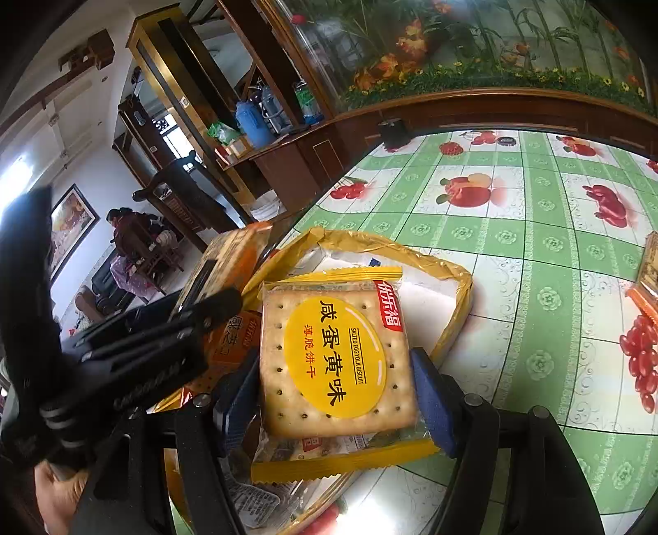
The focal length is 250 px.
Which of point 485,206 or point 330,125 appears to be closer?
point 485,206

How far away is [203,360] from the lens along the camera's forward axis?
9.4 cm

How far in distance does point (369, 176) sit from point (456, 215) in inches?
8.15

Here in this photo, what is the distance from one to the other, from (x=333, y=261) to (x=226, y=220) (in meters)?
0.826

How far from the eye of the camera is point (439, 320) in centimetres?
18.6

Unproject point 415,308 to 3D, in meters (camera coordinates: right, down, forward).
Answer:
(0.066, 0.021, 0.203)

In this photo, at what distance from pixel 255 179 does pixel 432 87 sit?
1.546 metres

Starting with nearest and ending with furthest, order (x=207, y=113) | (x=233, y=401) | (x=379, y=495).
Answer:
(x=233, y=401) → (x=379, y=495) → (x=207, y=113)

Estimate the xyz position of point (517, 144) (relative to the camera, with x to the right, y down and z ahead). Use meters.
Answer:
(0.312, -0.237, 0.300)

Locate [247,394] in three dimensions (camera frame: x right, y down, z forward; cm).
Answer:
(-3.3, 4.1, 8.4)

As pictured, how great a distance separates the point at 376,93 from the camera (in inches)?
38.12

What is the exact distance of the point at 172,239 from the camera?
2.717 metres

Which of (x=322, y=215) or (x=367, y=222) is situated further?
(x=322, y=215)

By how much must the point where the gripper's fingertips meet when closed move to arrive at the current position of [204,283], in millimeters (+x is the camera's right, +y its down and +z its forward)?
(-90, -36, 26)

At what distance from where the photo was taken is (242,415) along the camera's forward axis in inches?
2.98

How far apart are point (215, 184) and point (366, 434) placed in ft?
3.834

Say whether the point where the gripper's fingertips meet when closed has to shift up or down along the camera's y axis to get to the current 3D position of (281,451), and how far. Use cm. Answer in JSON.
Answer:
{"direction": "down", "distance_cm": 3.0}

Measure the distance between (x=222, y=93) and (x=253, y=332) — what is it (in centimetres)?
218.1

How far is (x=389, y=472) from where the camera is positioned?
12.8cm

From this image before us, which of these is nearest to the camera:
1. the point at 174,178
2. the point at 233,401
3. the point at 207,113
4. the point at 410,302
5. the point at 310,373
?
the point at 233,401

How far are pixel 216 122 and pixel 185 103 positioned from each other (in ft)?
1.161

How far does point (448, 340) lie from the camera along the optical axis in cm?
14.6

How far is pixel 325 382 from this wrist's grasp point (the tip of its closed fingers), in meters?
0.037

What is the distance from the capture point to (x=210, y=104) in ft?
4.730

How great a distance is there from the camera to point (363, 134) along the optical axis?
115.7cm

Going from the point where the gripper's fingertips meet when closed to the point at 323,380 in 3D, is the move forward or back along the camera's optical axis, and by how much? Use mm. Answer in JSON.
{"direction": "back", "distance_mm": 36}
